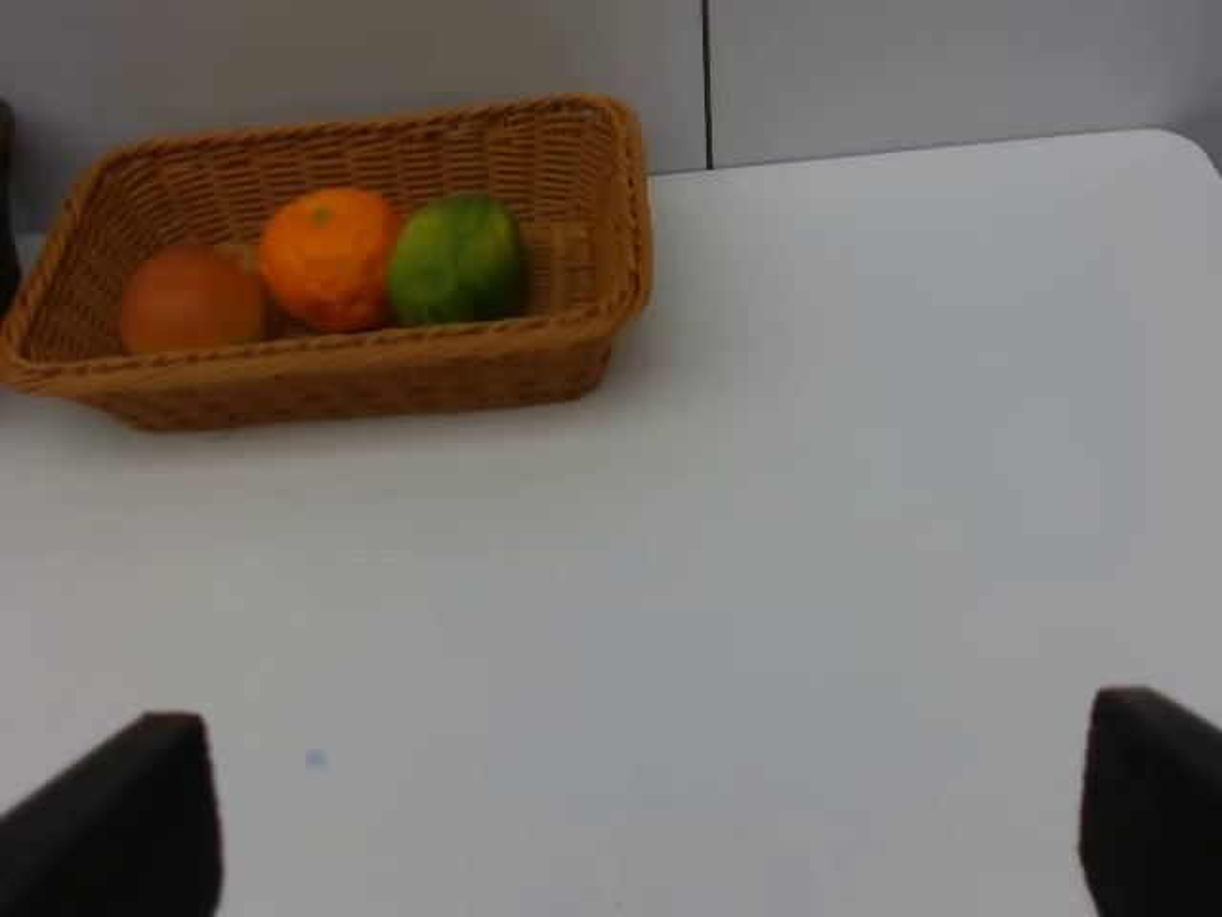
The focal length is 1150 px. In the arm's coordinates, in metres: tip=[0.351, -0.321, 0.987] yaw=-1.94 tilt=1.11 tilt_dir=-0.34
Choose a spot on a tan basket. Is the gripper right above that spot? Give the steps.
Tan basket: at (575, 365)
Going straight down, the gripper lands: below the picture
Gap right in the picture ≈ -0.033 m
Gap up in the picture ≈ 0.318 m
Picture right, in the arm's axes = (cos(yaw), sin(yaw)) = (cos(-1.94), sin(-1.94)) = (-0.361, -0.933)
Picture up, in the arm's axes = (-sin(yaw), cos(yaw)) = (0.933, -0.361)
Move = gap right × picture right + gap up × picture up = -0.033 × (-0.361, -0.933) + 0.318 × (0.933, -0.361) = (0.309, -0.084) m
Target = tip + move = (0.351, -0.321) + (0.309, -0.084) = (0.660, -0.405) m
Length of the move = √(0.309² + (-0.084)²) = 0.320 m
Lined up (within 0.02 m)? 0.320 ≥ 0.02, so no
